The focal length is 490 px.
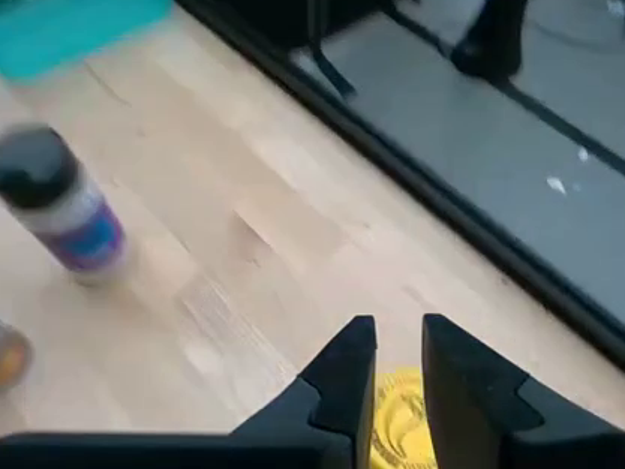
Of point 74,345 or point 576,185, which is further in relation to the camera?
point 576,185

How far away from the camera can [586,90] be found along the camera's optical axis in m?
1.666

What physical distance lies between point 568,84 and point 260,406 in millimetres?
1796

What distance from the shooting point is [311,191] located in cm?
39.1

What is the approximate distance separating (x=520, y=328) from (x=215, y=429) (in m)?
0.214

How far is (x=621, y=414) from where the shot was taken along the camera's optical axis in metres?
0.294

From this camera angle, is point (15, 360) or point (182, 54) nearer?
point (15, 360)

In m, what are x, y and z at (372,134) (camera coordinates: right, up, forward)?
(0.050, 0.082, 0.399)

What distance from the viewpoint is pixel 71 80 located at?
0.457m

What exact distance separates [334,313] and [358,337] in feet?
0.822

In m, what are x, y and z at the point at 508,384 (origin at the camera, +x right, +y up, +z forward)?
(0.029, -0.022, 0.068)

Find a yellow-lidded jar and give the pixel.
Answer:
(400, 426)

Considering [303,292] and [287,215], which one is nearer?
[303,292]

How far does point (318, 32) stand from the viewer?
169.2cm

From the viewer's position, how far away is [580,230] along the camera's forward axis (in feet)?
4.451

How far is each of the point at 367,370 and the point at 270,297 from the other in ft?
0.890

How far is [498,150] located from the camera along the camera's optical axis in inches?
59.84

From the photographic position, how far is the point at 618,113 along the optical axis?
160.9 cm
